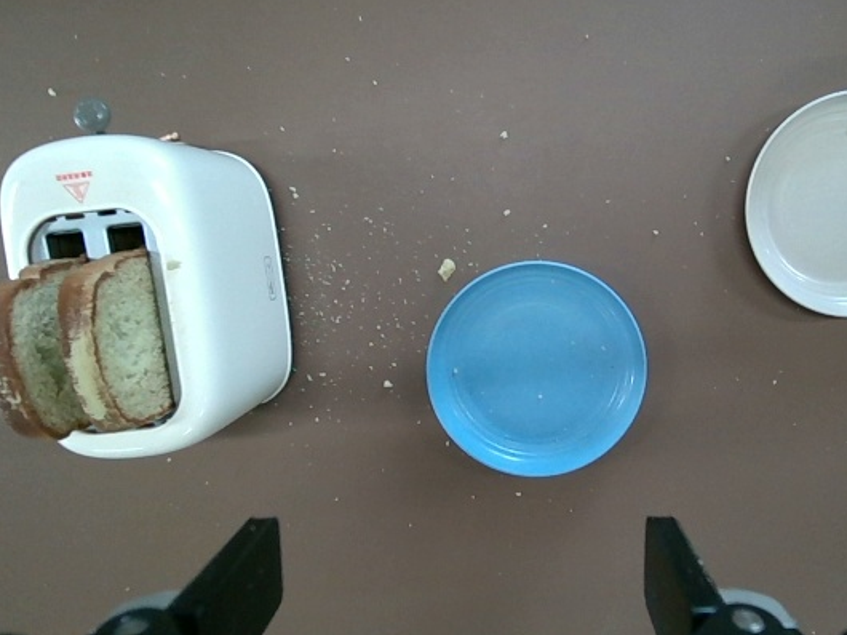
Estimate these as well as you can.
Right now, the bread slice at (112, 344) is 0.307 metres from the gripper tips.
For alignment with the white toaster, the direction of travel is left.
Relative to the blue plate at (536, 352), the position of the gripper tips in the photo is lower.
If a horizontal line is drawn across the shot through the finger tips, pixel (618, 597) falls below it.
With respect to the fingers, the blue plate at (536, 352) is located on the right.
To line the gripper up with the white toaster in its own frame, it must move 0.108 metres up.
